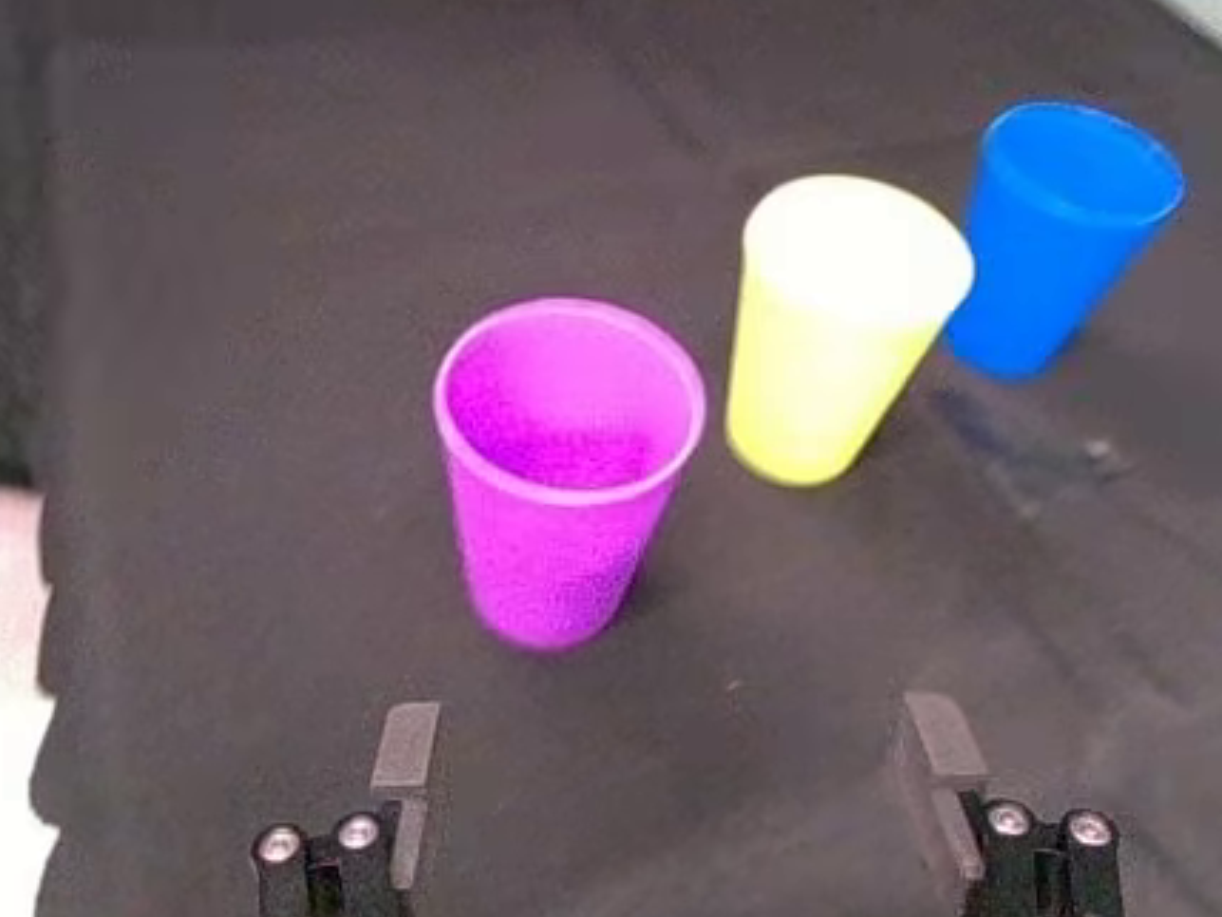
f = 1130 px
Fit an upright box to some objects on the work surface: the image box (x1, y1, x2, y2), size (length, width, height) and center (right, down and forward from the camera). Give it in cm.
1. purple cup: [433, 299, 706, 649], [6.5, 6.2, 8.6], [-1.6, 1.1, 29.7] cm
2. yellow cup: [726, 177, 974, 487], [6.2, 6.1, 8.5], [6.5, -3.4, 34.7] cm

